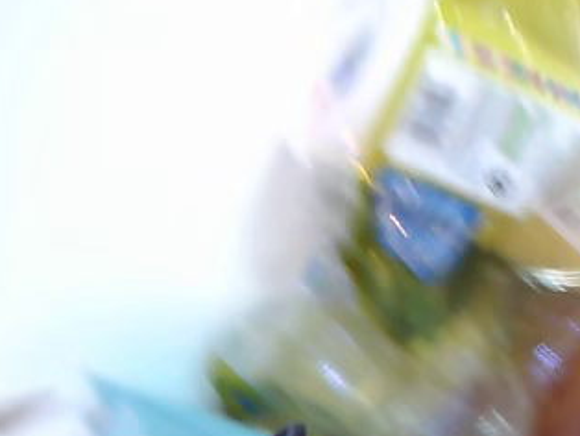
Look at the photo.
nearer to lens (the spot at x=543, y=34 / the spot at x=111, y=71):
The spot at x=543, y=34.
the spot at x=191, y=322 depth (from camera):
545 millimeters.
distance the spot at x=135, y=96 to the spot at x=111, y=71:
19 millimeters.
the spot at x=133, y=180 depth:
532 millimeters.
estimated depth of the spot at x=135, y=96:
528 millimeters.
